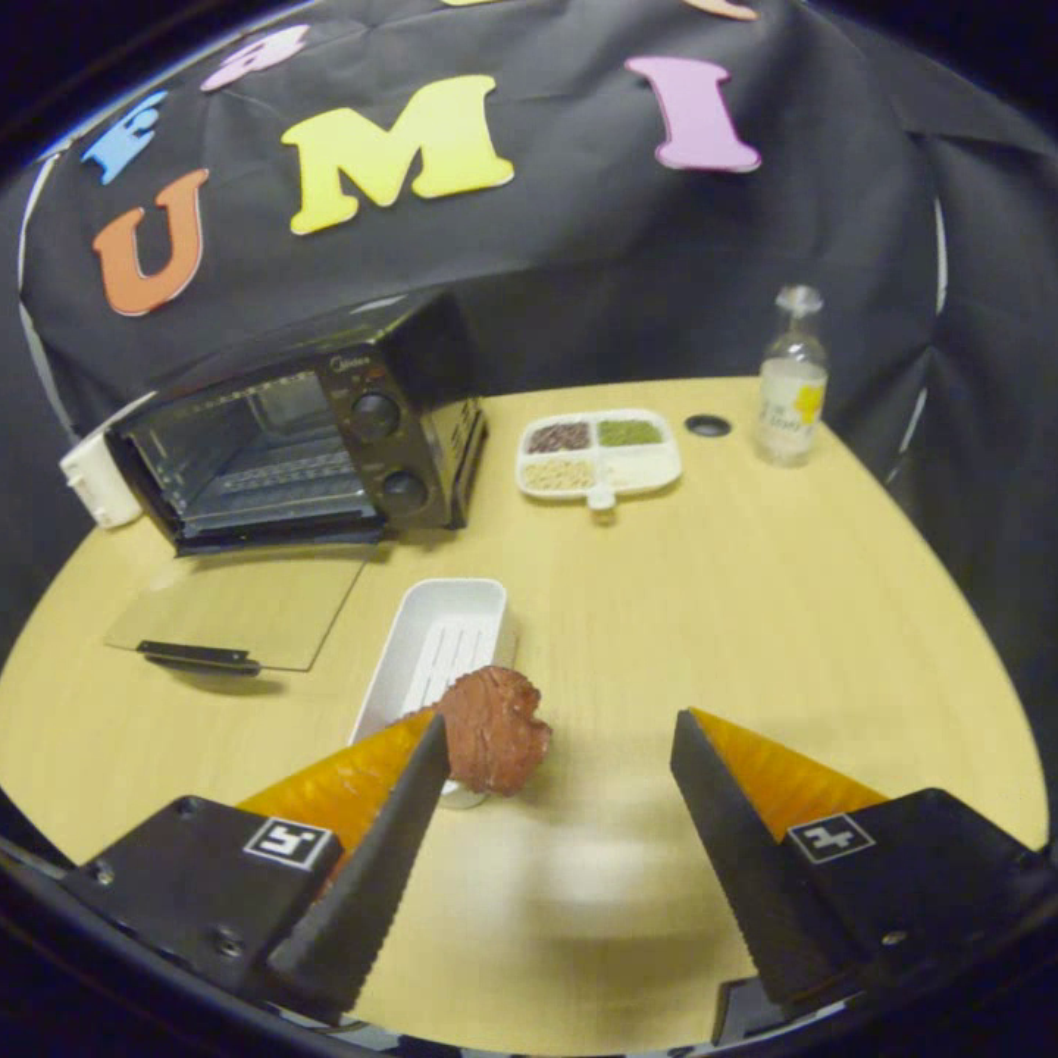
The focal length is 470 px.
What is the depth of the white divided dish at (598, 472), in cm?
46.1
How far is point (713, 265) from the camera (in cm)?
55.7
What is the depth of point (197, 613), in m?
0.360
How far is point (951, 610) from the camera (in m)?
0.269
